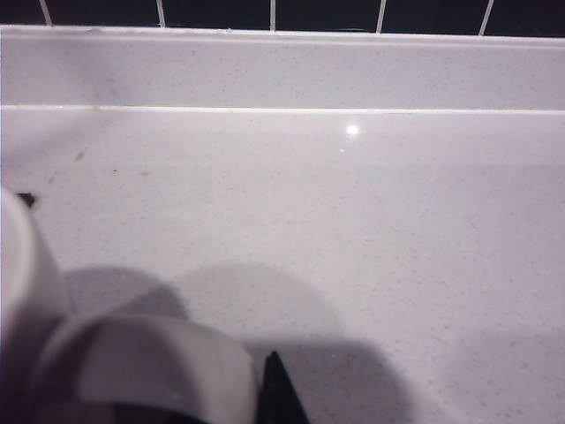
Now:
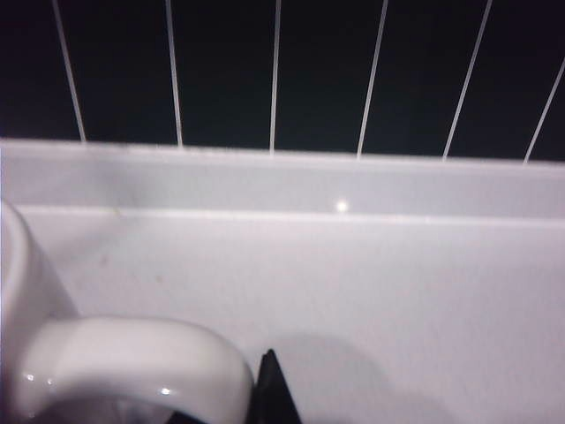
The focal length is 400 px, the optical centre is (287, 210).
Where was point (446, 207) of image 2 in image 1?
[480, 95]
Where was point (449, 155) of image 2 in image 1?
[486, 33]
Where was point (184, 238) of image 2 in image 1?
[173, 135]
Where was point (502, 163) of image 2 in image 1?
[550, 38]
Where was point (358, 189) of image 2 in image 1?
[377, 74]
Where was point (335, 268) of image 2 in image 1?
[349, 163]
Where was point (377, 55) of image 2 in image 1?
out of view
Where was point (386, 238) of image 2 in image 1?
[409, 131]
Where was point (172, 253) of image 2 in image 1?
[159, 149]
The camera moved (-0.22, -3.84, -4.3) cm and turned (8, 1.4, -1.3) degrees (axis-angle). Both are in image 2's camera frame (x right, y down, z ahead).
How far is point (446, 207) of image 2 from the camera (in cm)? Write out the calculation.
Same point in image 1: (480, 95)
Lens distortion: small
Without the rotation = (480, 95) rotated by (-8, -1.4, 1.3) degrees = (465, 159)
Shift in y = 159 - 207 = -48 px
Pixels from centre = 159 - 210 = -51 px
Depth = (focal length · move down - pixels from centre · move ahead) / shift = (400 · (-3.84) - (-51) · (-4.3)) / (-48) = (-1536 - 219.3) / (-48) = -1755.3 / (-48) = 36.6 cm
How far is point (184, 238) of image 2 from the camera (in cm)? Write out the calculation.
Same point in image 1: (173, 135)
Lens distortion: small
Without the rotation = (173, 135) rotated by (-8, -1.4, 1.3) degrees = (165, 189)
Shift in y = 189 - 238 = -49 px
Pixels from centre = 189 - 210 = -21 px
Depth = (focal length · move down - pixels from centre · move ahead) / shift = (400 · (-3.84) - (-21) · (-4.3)) / (-49) = (-1536 - 90.3) / (-49) = -1626.3 / (-49) = 33.2 cm
